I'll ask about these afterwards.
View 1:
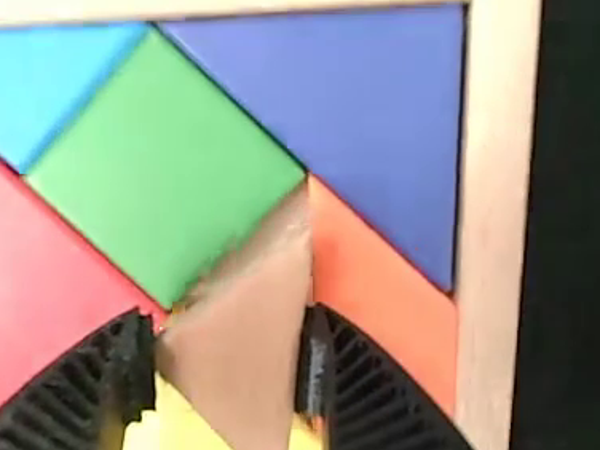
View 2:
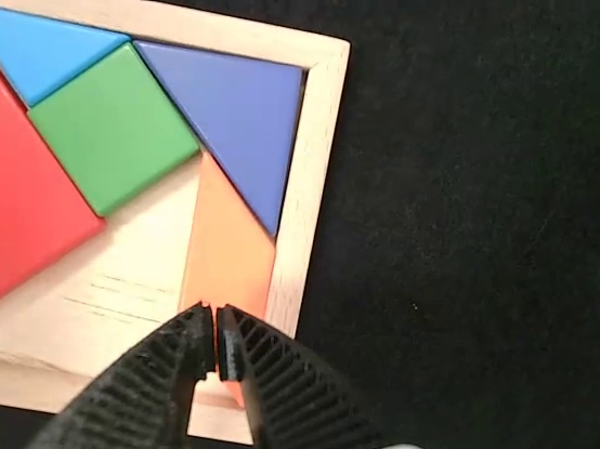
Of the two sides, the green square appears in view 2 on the left.
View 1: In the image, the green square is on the left.
